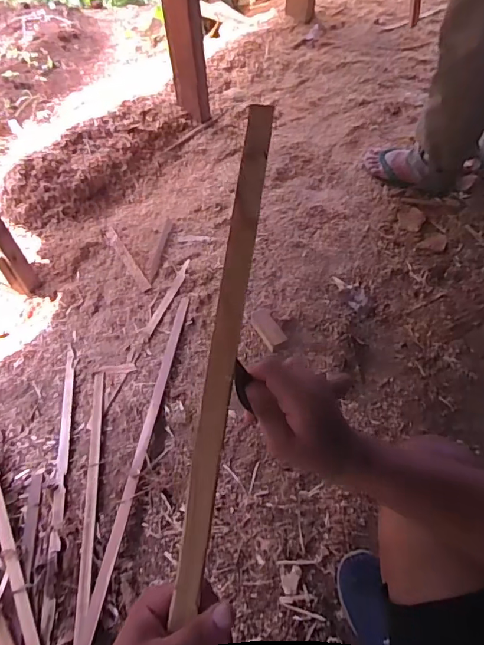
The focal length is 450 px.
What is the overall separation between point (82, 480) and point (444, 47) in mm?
1227

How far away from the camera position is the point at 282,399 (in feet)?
1.186

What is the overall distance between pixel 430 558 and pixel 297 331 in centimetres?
67.7

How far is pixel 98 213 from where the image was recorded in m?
1.370

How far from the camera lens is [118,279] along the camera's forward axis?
123.4 cm

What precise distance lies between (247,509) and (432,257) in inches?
31.45

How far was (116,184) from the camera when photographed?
1427 millimetres

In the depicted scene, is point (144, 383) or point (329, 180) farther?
point (329, 180)

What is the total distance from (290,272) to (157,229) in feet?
1.429

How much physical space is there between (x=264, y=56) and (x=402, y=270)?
1223 mm

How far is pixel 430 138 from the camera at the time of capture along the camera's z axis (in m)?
1.186

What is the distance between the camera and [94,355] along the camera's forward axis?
110.2 centimetres

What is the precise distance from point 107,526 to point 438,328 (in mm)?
835

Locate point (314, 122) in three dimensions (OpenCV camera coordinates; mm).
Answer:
(258, -712, 1611)

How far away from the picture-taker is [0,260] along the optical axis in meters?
1.124

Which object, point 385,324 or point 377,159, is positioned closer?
point 385,324

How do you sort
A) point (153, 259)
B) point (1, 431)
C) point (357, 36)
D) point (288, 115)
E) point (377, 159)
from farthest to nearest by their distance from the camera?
point (357, 36), point (288, 115), point (377, 159), point (153, 259), point (1, 431)

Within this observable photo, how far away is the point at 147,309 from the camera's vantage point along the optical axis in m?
1.167

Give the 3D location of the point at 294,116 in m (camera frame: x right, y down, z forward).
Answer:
(0.191, -0.756, 1.657)

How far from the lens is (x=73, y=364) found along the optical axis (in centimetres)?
109.0

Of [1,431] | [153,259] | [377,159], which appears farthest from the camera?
[377,159]

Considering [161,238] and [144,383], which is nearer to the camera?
[144,383]

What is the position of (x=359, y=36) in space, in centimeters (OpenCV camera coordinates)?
(50.1, -121.9, 192.2)
